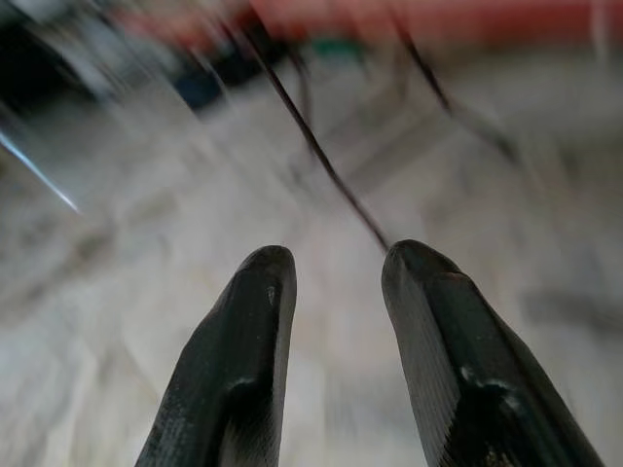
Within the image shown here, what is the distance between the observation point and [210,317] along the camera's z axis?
0.225 feet

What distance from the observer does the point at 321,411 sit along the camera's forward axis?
844 mm

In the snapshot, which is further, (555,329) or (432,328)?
(555,329)

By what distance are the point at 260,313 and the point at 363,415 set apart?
2.736 ft

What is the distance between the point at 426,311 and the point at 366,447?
82.1 cm

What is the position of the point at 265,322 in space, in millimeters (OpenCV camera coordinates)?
(-8, 15, 66)

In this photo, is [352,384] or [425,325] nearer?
[425,325]

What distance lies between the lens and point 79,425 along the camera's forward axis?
102.4 centimetres

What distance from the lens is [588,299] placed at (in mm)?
819

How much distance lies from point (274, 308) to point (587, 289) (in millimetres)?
962

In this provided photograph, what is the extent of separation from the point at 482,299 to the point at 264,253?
47 millimetres

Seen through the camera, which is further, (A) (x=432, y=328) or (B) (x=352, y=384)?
(B) (x=352, y=384)

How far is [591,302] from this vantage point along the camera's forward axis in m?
0.817

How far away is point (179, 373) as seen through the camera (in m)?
0.063

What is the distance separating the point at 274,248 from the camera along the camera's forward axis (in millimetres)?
96

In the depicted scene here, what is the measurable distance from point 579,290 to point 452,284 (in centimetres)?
93.6

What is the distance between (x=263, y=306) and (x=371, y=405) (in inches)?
32.87

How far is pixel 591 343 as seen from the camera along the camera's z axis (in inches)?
31.45

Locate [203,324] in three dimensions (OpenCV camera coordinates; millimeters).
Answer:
(-19, 16, 68)

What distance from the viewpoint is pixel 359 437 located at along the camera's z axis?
790 millimetres

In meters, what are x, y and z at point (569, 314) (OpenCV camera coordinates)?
(0.536, 0.168, 0.817)
